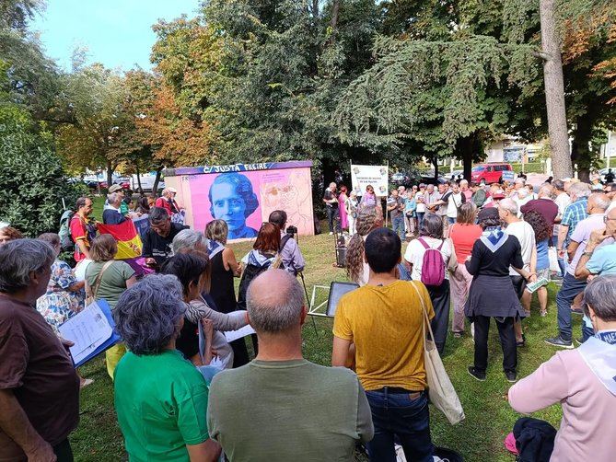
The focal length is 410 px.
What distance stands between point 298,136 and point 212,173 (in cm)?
434

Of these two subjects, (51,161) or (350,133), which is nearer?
(51,161)

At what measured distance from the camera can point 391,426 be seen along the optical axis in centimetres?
241

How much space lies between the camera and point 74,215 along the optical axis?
640 cm

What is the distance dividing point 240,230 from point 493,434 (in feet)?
37.6

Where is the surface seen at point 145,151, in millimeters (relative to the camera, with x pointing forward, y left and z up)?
(32062, 12652, 6218)

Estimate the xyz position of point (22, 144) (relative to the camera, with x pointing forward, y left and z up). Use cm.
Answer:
(781, 543, 164)

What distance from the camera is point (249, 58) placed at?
56.1 feet

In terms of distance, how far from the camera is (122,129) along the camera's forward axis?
31203 millimetres

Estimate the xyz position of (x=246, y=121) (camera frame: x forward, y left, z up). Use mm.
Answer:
(18016, 2706, 4827)

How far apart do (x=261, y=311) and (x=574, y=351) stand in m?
1.40

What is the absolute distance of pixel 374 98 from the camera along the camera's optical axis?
1476cm

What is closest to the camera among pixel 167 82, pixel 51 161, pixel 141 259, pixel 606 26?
pixel 141 259

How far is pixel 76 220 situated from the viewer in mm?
6156

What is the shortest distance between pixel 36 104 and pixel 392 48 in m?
19.0

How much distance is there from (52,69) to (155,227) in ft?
71.5

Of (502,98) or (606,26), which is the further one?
(502,98)

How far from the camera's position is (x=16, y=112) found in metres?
10.0

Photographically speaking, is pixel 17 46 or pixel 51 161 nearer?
pixel 51 161

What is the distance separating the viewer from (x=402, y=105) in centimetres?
1501

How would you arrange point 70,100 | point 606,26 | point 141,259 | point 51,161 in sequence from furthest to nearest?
point 70,100 → point 606,26 → point 51,161 → point 141,259

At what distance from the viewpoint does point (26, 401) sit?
2027 mm

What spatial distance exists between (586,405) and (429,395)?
0.95 meters
